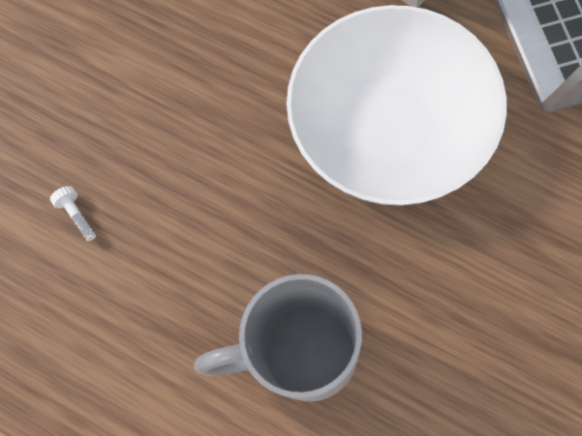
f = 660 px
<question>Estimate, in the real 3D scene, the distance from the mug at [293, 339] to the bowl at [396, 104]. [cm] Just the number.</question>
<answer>20.4</answer>
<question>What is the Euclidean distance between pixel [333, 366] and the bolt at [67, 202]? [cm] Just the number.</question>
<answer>23.9</answer>
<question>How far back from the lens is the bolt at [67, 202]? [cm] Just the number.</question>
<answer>51.9</answer>
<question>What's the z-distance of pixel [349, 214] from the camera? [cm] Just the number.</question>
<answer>51.3</answer>
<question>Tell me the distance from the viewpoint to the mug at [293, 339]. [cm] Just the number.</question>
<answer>48.5</answer>
